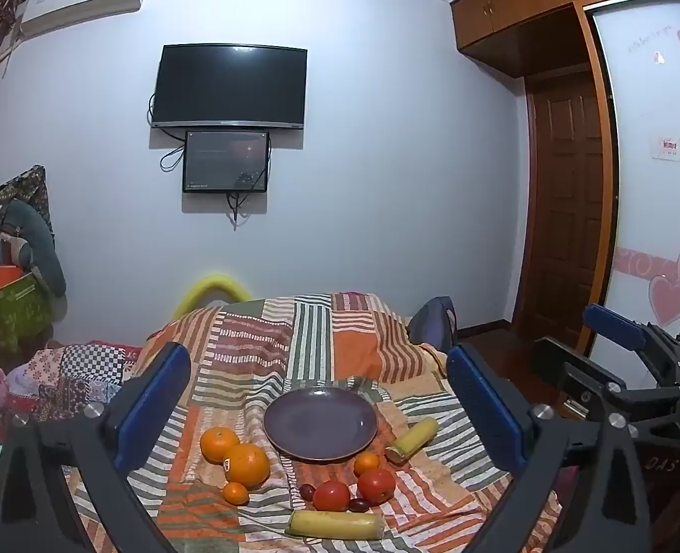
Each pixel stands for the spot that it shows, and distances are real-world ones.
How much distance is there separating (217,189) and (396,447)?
1246mm

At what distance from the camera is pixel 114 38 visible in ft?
2.928

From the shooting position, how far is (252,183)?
4.303ft

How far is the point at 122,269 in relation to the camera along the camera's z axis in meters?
1.248

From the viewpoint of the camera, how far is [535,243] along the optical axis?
6.454 feet

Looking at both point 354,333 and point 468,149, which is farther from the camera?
point 468,149

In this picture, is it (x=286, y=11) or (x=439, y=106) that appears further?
(x=439, y=106)

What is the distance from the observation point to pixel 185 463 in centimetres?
36.0

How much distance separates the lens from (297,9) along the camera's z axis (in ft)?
3.920

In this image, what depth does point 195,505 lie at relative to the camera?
0.281 m

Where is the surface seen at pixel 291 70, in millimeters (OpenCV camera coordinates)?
(-221, -989, 1234)

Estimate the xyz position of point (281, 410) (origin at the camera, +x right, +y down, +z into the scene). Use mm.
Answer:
(-101, 243, 510)

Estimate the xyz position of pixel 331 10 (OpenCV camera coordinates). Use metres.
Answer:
(-0.014, -1.488, 1.255)

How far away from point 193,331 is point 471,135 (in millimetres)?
1958

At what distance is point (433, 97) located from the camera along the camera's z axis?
62.92 inches

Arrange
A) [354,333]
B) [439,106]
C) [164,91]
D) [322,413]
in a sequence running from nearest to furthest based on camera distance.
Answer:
[322,413]
[354,333]
[164,91]
[439,106]

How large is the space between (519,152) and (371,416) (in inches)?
91.22

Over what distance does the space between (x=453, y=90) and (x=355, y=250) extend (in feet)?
4.092

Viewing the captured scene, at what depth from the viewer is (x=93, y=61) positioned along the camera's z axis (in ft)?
2.920

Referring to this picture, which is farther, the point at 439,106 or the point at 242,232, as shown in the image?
the point at 439,106

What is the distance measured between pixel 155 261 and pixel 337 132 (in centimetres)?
112.7

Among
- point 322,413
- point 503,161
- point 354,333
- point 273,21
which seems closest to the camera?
point 322,413

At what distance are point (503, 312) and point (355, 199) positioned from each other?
1.615m
